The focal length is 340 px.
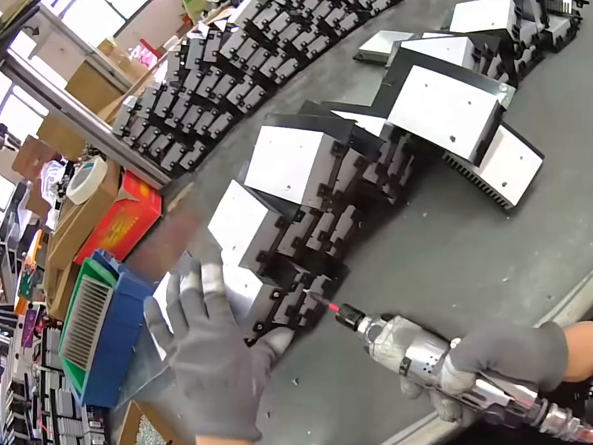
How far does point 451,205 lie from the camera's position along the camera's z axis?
1.095 feet

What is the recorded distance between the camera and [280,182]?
29.3 cm

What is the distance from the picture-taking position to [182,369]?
24.4cm

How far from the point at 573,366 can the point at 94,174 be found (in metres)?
0.772

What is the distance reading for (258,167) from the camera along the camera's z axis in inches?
12.53

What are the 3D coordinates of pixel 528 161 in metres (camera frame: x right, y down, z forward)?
(0.222, -0.064, 0.264)

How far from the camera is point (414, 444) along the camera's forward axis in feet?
0.830

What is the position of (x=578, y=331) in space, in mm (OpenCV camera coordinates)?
(208, 81, 174)

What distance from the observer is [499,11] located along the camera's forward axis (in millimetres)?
296

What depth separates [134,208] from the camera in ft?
2.072

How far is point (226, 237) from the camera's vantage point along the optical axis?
0.333 m

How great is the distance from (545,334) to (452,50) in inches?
10.88

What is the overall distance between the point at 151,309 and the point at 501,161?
366mm

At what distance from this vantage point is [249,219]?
0.319 m

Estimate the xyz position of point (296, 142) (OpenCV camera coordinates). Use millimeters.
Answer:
(-1, -69, 284)
